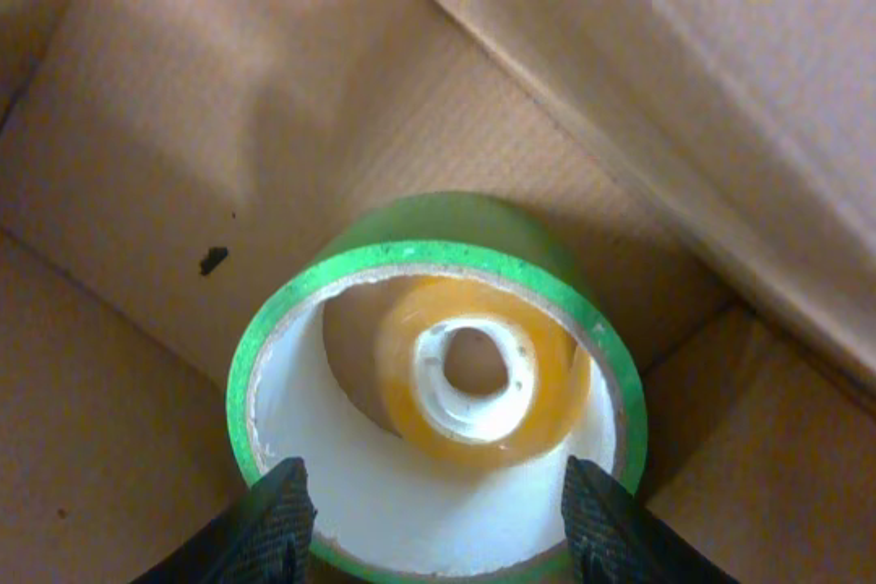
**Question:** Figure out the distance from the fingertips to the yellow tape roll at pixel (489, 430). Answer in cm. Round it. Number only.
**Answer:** 6

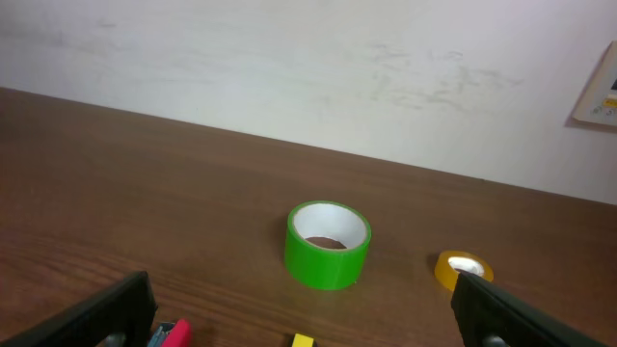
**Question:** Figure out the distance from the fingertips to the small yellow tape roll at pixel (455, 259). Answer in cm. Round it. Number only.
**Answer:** 32

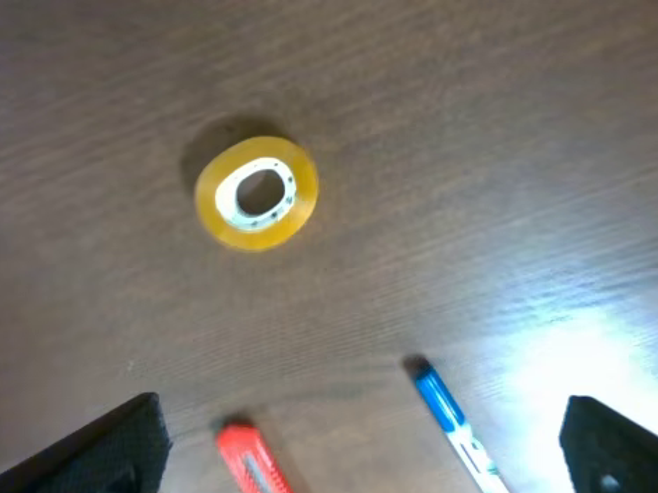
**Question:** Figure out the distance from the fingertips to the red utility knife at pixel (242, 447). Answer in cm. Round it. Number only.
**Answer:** 20

